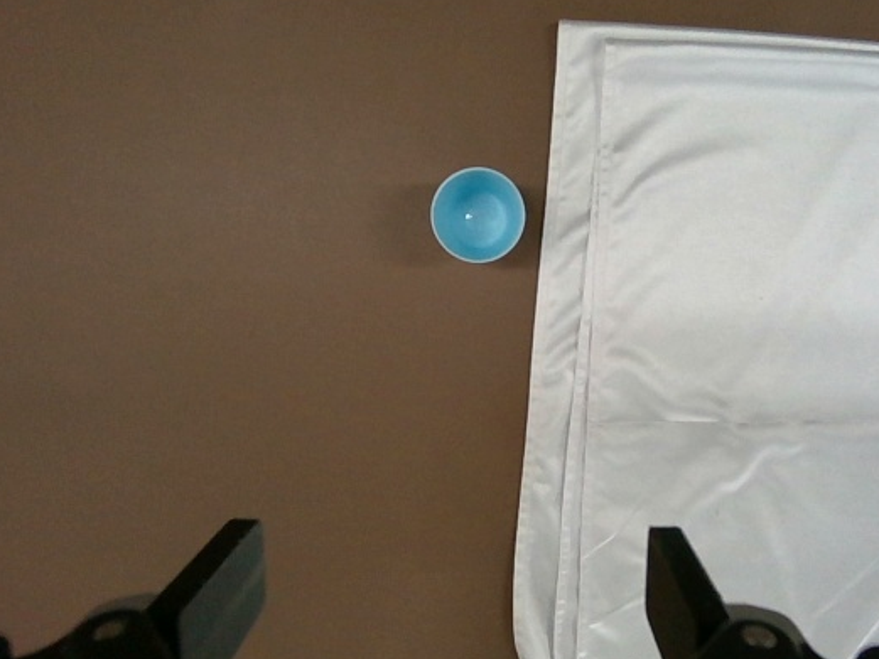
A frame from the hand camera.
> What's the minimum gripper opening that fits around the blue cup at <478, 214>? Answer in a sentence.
The blue cup at <478, 214> is approximately 0.083 metres in width.
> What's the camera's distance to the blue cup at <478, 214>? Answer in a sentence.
As far as I can tell, the blue cup at <478, 214> is 0.608 metres from the camera.
